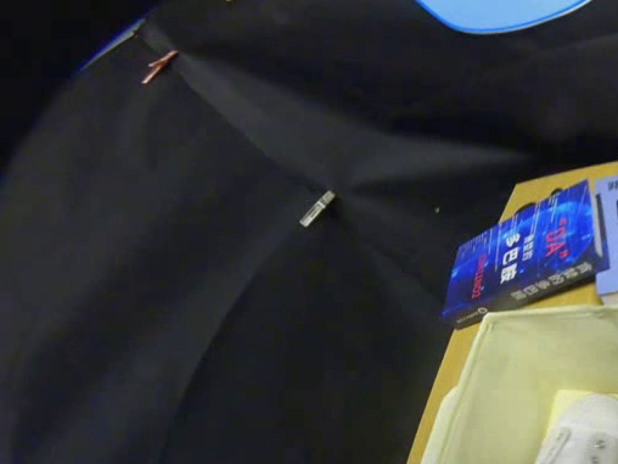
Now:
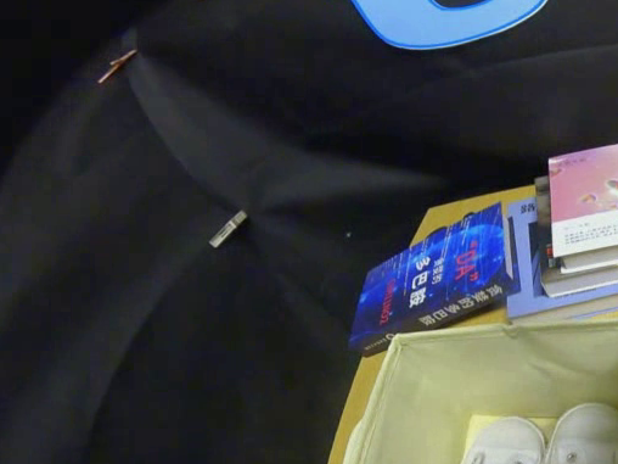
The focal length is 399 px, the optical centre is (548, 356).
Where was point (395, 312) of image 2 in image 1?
[487, 287]
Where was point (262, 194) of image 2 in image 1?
[348, 174]
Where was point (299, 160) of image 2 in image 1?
[382, 142]
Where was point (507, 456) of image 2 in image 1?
[590, 433]
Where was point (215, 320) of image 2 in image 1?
[307, 297]
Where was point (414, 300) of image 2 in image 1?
[505, 275]
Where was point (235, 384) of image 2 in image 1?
[328, 356]
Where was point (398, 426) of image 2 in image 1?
[487, 401]
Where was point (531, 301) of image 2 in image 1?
out of view
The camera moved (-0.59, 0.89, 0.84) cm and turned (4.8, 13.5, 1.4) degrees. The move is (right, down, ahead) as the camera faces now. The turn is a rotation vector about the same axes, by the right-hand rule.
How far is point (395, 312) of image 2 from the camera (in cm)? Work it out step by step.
In image 1: (487, 287)
Lens distortion: too large to triangulate
Depth by eye ≈ 49.3 cm
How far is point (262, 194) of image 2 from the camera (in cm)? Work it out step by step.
In image 1: (348, 174)
Lens distortion: too large to triangulate
Depth by eye ≈ 58.2 cm
